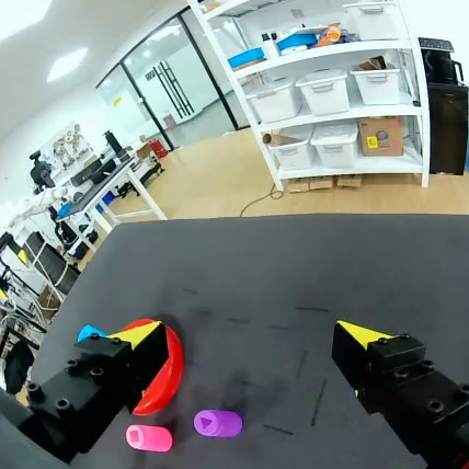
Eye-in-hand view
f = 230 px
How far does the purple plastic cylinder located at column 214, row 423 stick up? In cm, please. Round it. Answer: 6 cm.
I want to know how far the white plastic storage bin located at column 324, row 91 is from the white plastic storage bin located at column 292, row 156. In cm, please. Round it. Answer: 52 cm.
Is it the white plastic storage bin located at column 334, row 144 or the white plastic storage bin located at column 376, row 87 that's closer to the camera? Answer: The white plastic storage bin located at column 376, row 87.
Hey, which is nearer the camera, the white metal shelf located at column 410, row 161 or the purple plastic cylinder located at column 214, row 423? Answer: The purple plastic cylinder.
